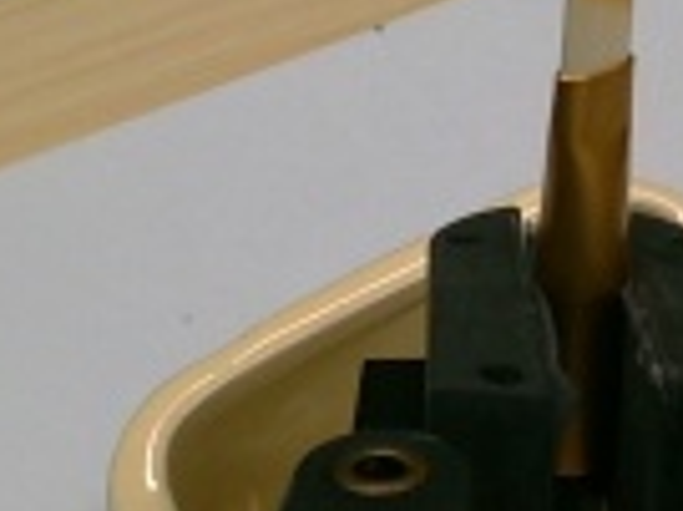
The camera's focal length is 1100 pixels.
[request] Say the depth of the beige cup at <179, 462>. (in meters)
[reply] The beige cup at <179, 462> sits about 0.126 m away.
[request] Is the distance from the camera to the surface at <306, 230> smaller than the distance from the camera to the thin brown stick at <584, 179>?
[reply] No.
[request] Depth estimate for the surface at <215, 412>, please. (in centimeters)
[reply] The surface at <215, 412> sits about 12.8 cm away.
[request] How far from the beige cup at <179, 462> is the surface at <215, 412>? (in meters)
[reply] The distance is about 0.007 m.
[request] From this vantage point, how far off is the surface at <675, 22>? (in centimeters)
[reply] 32.2 cm.
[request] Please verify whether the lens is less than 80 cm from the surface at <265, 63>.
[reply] Yes.
